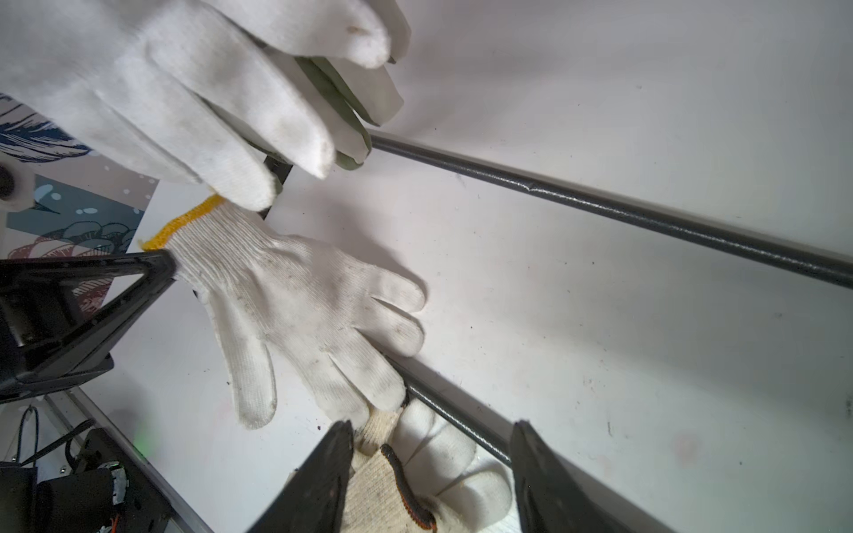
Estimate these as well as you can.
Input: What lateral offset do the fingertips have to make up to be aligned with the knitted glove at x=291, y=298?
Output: Left: 10.8cm.
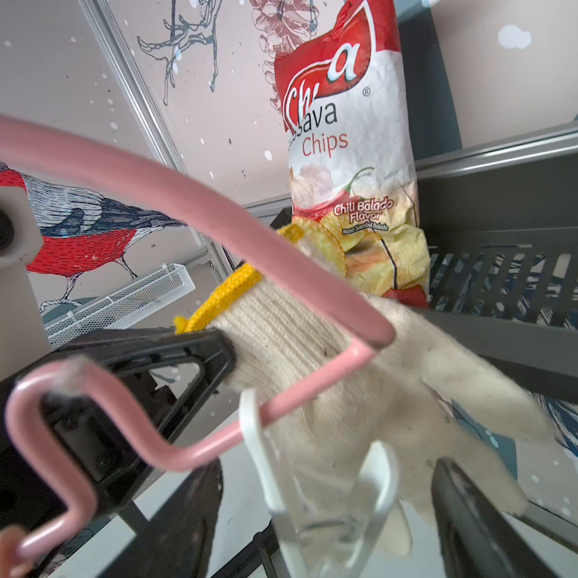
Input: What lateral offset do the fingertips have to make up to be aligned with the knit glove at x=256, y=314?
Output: Left: 2.9cm.
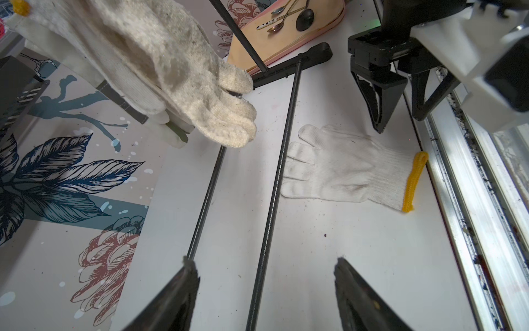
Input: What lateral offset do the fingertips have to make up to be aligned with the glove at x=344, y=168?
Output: Right: 12.5cm.
